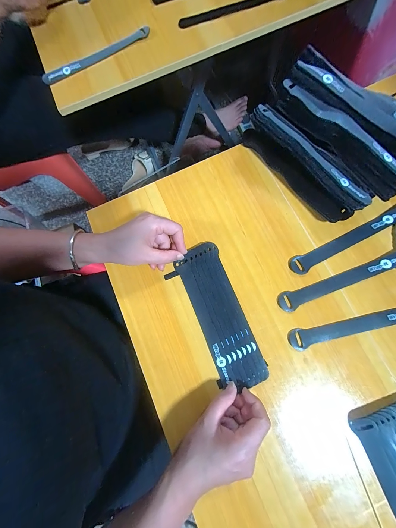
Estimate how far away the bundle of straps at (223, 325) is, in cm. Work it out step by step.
Endpoints: (187, 253), (252, 387)
Physical size ≈ 21.0 cm
Apparent size = √((252 - 187)² + (387 - 253)²) = 149 px
Focal length ≈ 220 px
Distance = focal length × physical size / apparent size = 220 × 21.0 / 149 = 31.0 cm
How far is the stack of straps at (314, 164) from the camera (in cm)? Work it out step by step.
Endpoints: (252, 115), (353, 214)
Physical size ≈ 21.3 cm
Apparent size = √((353 - 252)² + (214 - 115)²) = 141 px
Distance = focal length × physical size / apparent size = 220 × 21.3 / 141 = 33.2 cm
